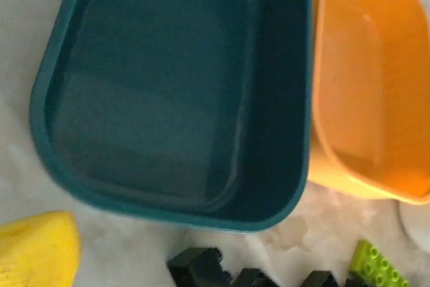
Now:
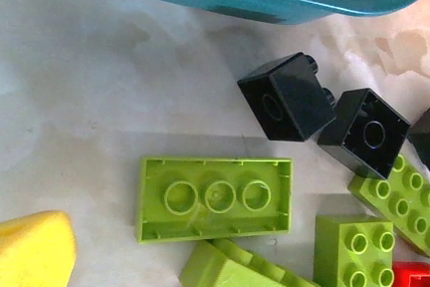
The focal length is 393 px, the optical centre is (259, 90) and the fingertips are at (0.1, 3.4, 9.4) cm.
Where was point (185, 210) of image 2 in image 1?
out of view
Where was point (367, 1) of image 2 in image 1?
[252, 225]
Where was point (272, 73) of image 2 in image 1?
[190, 265]
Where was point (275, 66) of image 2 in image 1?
[192, 258]
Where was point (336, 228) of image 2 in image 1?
out of view
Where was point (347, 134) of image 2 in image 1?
out of view
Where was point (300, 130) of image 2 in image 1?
out of view
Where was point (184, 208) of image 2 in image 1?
out of view
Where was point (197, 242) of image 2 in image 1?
out of view
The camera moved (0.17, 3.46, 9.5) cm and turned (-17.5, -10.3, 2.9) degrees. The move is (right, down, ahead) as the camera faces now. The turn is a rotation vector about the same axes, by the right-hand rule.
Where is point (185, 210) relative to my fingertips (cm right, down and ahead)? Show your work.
Same point in image 1: out of view, so can't triangulate
Estimated depth ≈ 14.9 cm
Right of the camera = (x - centre x) × depth / focal length = (185 - 259) × 14.9 / 393 = -2.8 cm
Down from the camera = (y - centre y) × depth / focal length = (210 - 90) × 14.9 / 393 = 4.5 cm
From the fingertips = (right, down, depth) - fingertips = (-2.8, 4.5, 14.9) - (0.1, 3.4, 9.4) = (-2.9, 1.1, 5.5) cm
Between the fingers? no
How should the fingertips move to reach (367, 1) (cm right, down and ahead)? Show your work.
Same point in image 1: (252, 225)
Lens distortion: small
With the camera's turn undone = (252, 225) rotated by (17.5, 10.3, -2.9) degrees = (326, 99)
Shift in y = 99 - 1 = 98 px
Pixels from centre = 99 - 90 = 9 px
Depth = (focal length × move down - pixels from centre × move ahead) / shift = (393 × 3.46 - 9 × 9.5) / 98 = (1359.78 - 85.5) / 98 = 1274.28 / 98 = 13.0 cm
Right of the camera = (x - centre x) × depth / focal length = (367 - 259) × 13.0 / 393 = 3.6 cm
Down from the camera = (y - centre y) × depth / focal length = (1 - 90) × 13.0 / 393 = -2.9 cm
From the fingertips = (right, down, depth) - fingertips = (3.6, -2.9, 13.0) - (0.1, 3.4, 9.4) = (3.5, -6.3, 3.6) cm
Between the fingers? no
